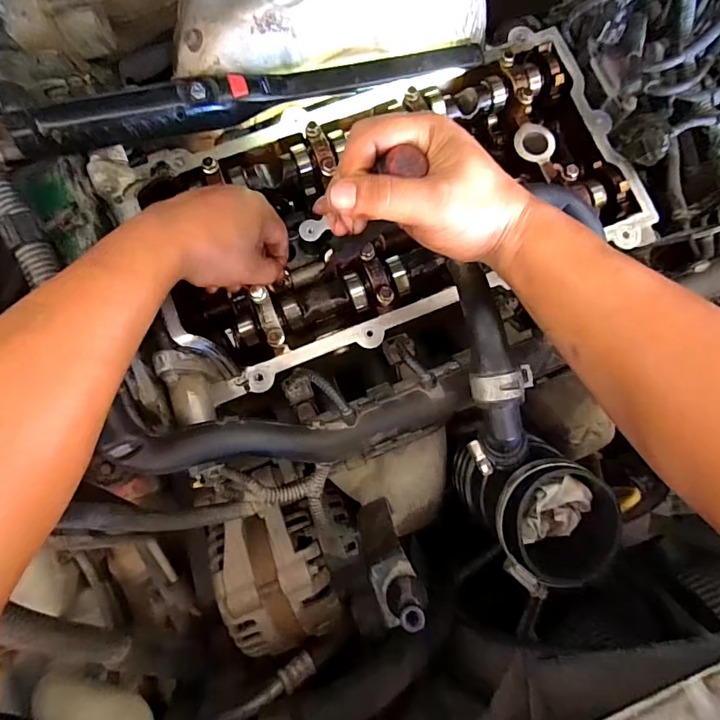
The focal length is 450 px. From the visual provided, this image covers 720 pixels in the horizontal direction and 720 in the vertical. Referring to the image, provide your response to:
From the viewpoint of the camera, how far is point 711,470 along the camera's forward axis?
0.232 meters

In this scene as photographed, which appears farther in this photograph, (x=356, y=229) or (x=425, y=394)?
(x=425, y=394)

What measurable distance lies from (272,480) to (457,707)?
24.8 centimetres

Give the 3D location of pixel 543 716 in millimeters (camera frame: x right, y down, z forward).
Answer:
(141, 273, 378)

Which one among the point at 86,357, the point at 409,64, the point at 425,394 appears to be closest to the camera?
the point at 86,357

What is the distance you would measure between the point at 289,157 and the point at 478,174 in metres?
0.204

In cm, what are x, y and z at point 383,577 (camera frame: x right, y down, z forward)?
(1.3, 12.7, 27.8)

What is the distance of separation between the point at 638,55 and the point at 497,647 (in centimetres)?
51.8

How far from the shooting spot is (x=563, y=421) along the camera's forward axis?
1.305ft

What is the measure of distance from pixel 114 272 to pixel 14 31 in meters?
0.309

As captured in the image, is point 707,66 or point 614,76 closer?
point 707,66

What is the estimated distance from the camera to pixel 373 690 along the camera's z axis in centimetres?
39.0

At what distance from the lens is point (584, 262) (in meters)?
0.236

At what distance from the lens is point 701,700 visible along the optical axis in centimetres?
27.4

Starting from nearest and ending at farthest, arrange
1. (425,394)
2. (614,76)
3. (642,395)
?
(642,395), (425,394), (614,76)

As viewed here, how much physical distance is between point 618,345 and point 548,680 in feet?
0.977

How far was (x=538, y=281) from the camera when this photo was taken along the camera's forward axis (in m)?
0.255

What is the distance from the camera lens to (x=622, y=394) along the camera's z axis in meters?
0.252

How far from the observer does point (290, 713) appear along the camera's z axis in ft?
1.225

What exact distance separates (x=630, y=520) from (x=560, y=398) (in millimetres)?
231

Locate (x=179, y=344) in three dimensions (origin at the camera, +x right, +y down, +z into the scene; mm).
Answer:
(-130, -12, 318)

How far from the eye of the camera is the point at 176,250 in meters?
0.271
